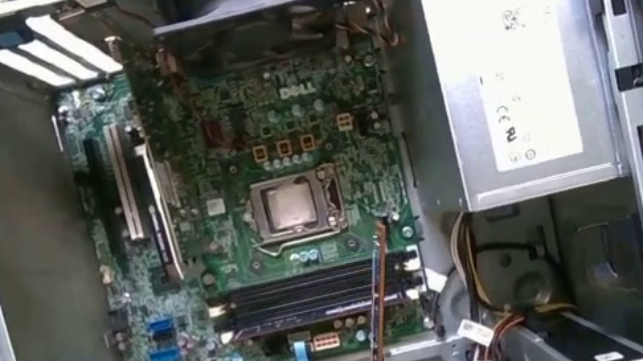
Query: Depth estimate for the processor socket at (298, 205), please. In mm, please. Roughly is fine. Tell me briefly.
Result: Its depth is about 393 millimetres.
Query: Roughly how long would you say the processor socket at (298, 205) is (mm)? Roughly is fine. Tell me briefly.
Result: I'd put the processor socket at (298, 205) at 68 millimetres.
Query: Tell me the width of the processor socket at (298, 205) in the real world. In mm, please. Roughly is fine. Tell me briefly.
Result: About 46 millimetres.
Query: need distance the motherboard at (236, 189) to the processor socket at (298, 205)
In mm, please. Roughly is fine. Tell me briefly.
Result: It's about 49 millimetres.
